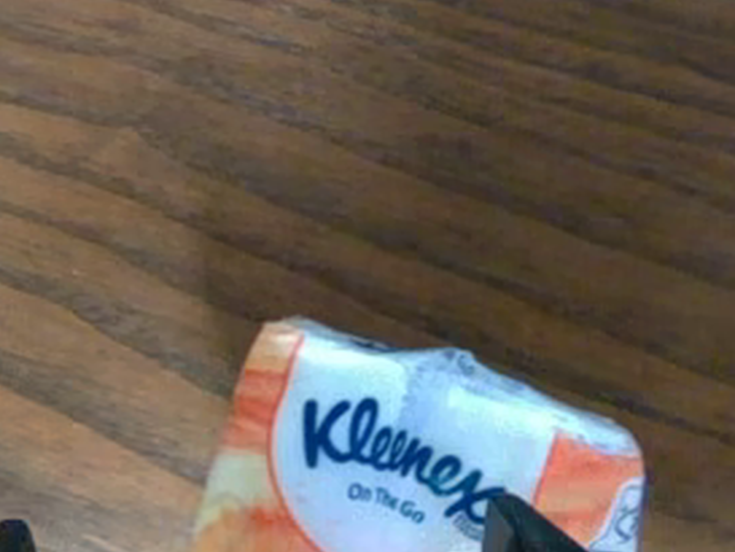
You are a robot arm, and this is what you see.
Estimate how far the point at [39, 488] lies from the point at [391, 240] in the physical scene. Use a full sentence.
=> The vector from the point at [391, 240] to the point at [39, 488] has a length of 3 inches.
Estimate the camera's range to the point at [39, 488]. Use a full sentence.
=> Seen from the camera, the point at [39, 488] lies at a depth of 6 inches.
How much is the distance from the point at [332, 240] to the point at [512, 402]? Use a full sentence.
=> Taking depth into account, the point at [332, 240] and the point at [512, 402] are 2 inches apart.
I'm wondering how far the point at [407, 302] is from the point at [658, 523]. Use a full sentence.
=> distance from the point at [658, 523] to the point at [407, 302] is roughly 2 inches
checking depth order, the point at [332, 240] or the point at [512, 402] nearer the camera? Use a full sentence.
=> In this photo, of the point at [332, 240] and the point at [512, 402], the one closer to the camera is the point at [512, 402].
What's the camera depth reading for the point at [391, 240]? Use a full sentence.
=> The camera is separated from the point at [391, 240] by 6 inches.
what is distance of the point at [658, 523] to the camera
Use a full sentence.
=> The distance between the lens and the point at [658, 523] is 5 inches.
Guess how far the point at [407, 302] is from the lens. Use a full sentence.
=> The distance from the camera to the point at [407, 302] comes out to 6 inches.
